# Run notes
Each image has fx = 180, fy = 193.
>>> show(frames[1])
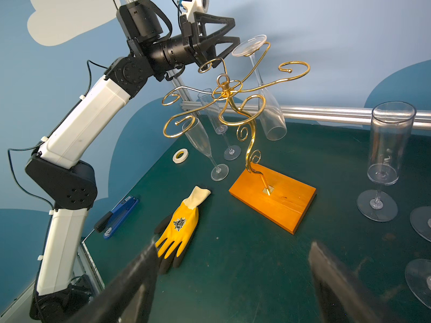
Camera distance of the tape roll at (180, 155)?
Approximately 32.9 inches
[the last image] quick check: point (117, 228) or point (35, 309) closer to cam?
Point (35, 309)
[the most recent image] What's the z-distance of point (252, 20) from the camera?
Approximately 19.7 inches
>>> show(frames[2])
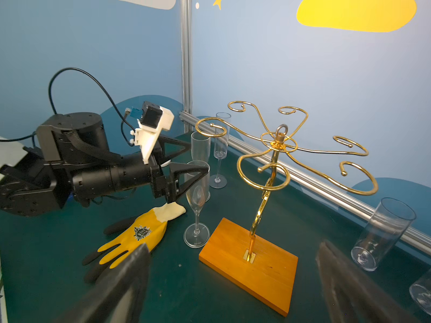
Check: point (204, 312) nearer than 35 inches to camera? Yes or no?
Yes
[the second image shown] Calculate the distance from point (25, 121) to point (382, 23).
Approximately 38.6 inches
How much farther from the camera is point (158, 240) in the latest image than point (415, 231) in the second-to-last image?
6.3 inches
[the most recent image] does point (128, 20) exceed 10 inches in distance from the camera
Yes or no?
Yes
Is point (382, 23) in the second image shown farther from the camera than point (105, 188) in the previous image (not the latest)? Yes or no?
No
